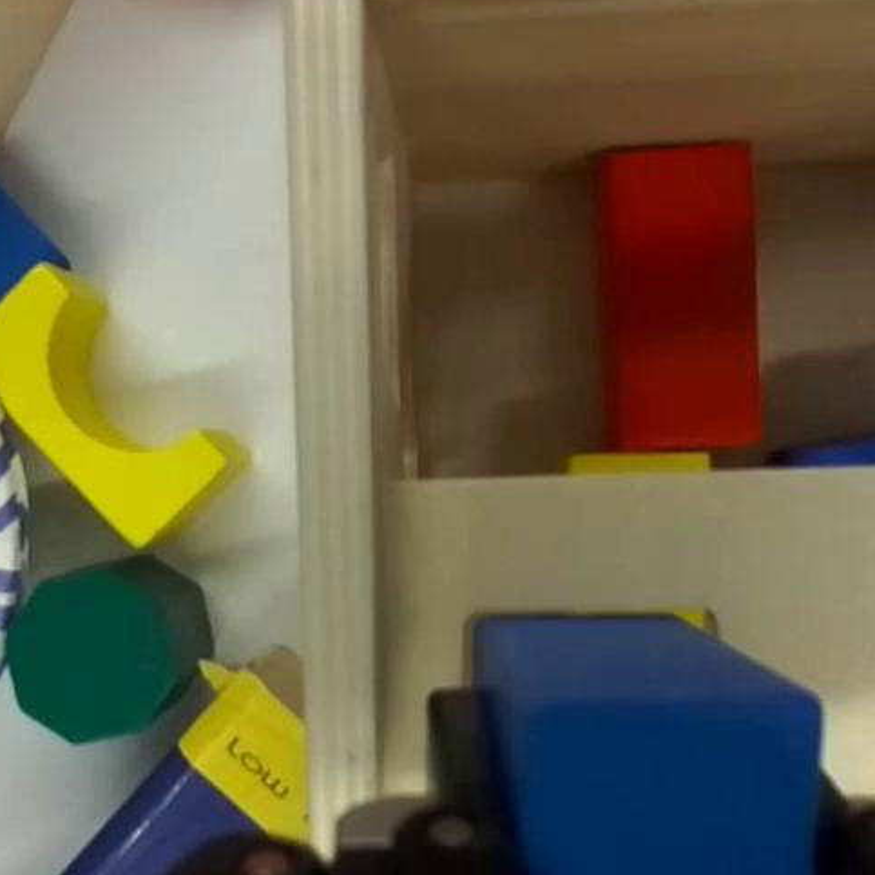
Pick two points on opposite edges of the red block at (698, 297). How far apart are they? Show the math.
Real size ≈ 3.0 cm
Endpoints: (599, 301), (758, 296)
Size in pixels = √((758 − 599)² + (301 − 296)²) = 159 px
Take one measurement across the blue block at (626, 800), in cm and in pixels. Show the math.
Real size ≈ 3.2 cm
Endpoints: (506, 800), (819, 800)
Size in pixels = 819 − 506 = 313 px
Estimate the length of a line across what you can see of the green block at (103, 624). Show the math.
Real size ≈ 3.7 cm
Endpoints: (89, 565), (131, 734)
Size in pixels = √((131 − 89)² + (734 − 565)²) = 174 px
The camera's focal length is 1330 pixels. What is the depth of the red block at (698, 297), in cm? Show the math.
Distance from the camera = focal length × real size / size in pixels = 1330 × 3.0 / 159 = 25.1 cm
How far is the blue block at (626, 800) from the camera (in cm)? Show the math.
Distance from the camera = focal length × real size / size in pixels = 1330 × 3.2 / 313 = 13.6 cm
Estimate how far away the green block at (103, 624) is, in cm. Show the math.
Distance from the camera = focal length × real size / size in pixels = 1330 × 3.7 / 174 = 28.3 cm
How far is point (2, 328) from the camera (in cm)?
28.3
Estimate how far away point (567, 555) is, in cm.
18.2
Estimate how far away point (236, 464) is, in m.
0.298
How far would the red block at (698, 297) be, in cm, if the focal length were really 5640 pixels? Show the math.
Distance from the camera = focal length × real size / size in pixels = 5640 × 3.0 / 159 = 106.4 cm
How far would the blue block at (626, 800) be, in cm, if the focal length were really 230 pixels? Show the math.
Distance from the camera = focal length × real size / size in pixels = 230 × 3.2 / 313 = 2.4 cm
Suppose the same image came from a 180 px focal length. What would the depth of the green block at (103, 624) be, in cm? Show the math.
Distance from the camera = focal length × real size / size in pixels = 180 × 3.7 / 174 = 3.8 cm
